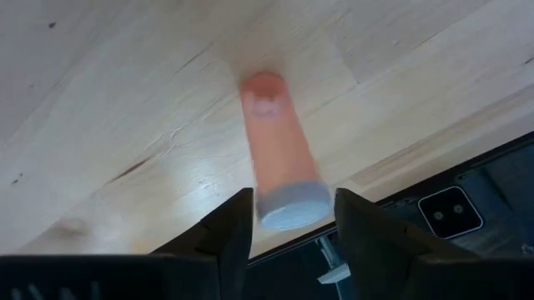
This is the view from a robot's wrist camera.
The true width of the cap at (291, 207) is 1.0 in.
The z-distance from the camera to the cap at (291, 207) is 3.5 in.
